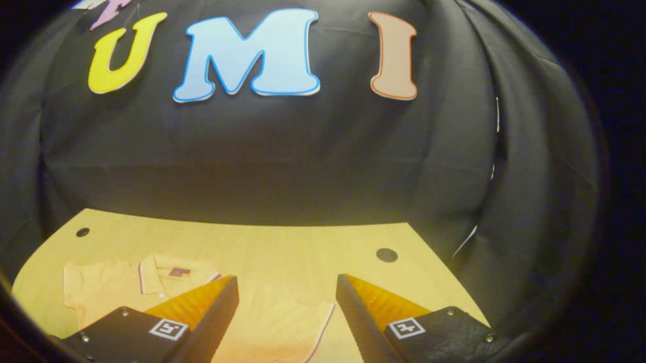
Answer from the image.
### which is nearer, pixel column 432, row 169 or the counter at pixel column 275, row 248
The counter at pixel column 275, row 248 sits closer.

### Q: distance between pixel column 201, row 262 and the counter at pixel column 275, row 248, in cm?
Roughly 16.8 cm in a straight line.

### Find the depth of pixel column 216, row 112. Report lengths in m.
Somewhere near 0.405 m.

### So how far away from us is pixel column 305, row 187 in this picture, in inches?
About 19.9 in from the camera.

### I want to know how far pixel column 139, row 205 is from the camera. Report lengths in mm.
The camera is 431 mm from pixel column 139, row 205.

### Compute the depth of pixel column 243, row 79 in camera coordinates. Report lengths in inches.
Approximately 15.3 in.

